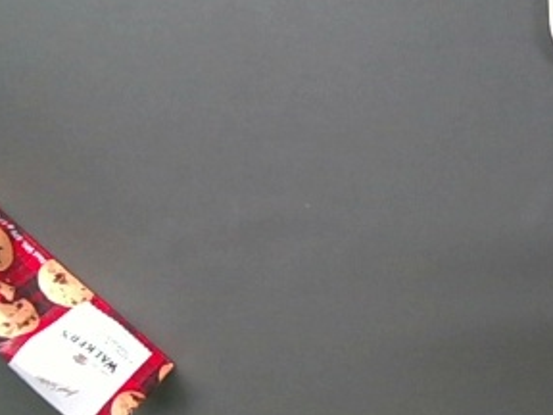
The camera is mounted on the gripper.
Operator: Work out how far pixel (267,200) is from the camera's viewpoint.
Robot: Depth: 61.5 centimetres.
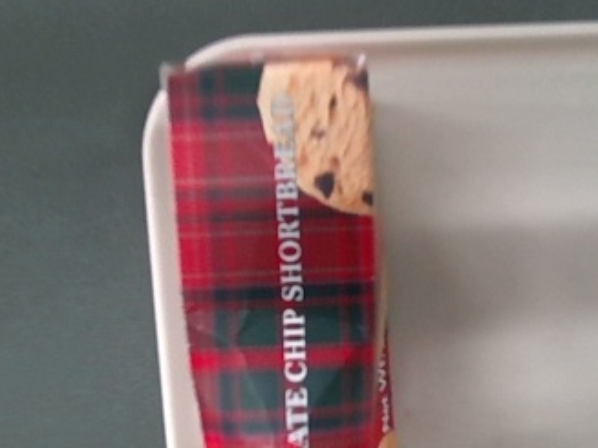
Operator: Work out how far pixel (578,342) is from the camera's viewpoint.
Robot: Depth: 20.7 centimetres.
